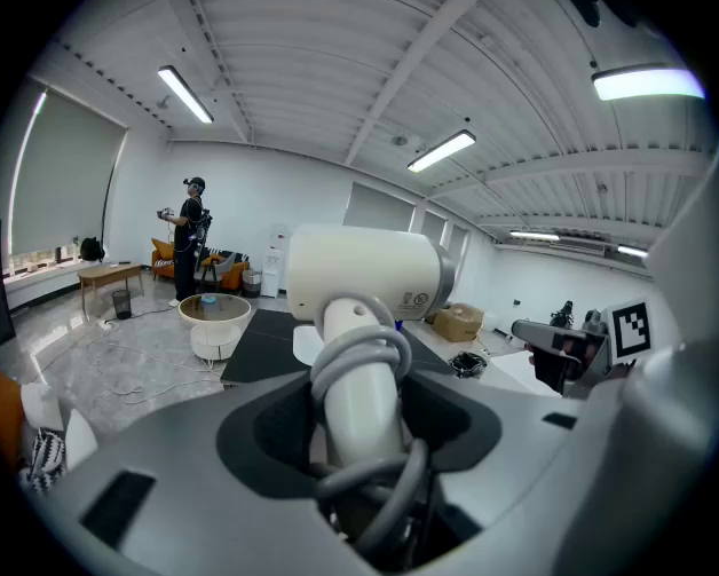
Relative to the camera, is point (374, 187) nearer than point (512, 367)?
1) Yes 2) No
2
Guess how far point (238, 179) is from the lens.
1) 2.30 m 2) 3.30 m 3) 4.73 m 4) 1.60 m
1
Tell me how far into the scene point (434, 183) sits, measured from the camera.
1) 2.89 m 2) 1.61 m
1
